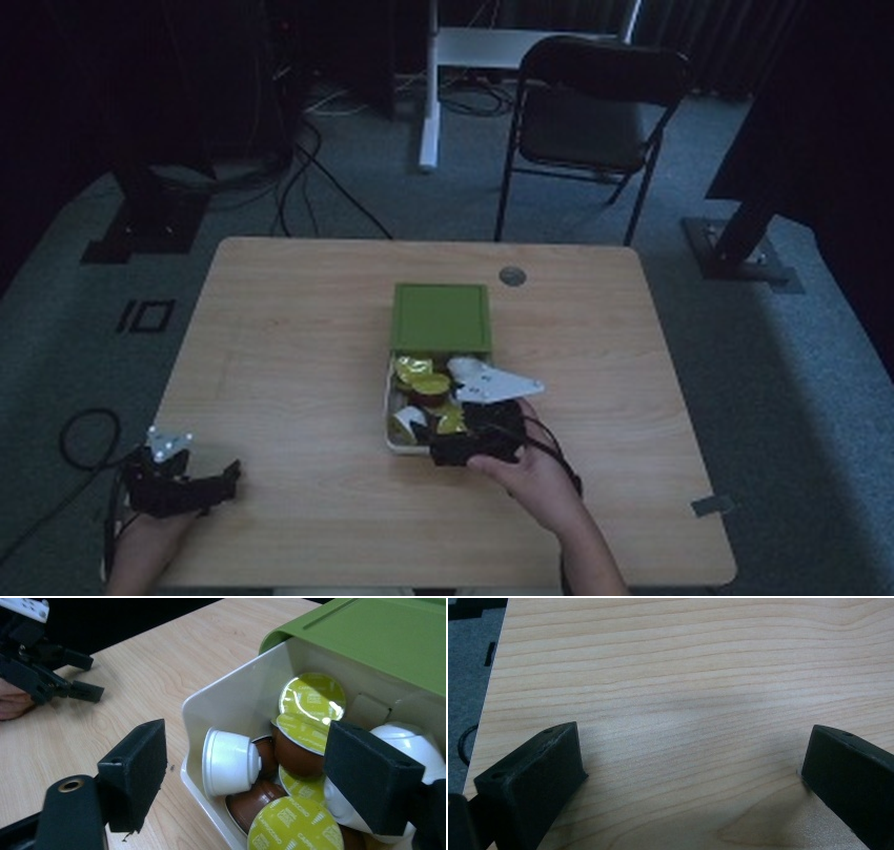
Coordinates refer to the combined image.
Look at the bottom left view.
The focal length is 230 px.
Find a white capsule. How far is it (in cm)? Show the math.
Pixel: (229, 761)
Edge pixels: (231, 733), (231, 794)
Span in pixels = 794 - 733 = 61 px
True span ~ 4.3 cm
Distance from the camera = focal length * true span / span in pixels = 230 * 4.3 / 61 = 16.2 cm
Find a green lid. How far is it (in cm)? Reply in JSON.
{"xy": [379, 634], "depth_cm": 15.6}
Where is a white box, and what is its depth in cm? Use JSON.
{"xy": [231, 703], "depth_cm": 17.2}
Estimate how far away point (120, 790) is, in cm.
6.5
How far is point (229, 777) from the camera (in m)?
0.15
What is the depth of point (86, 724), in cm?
29.9
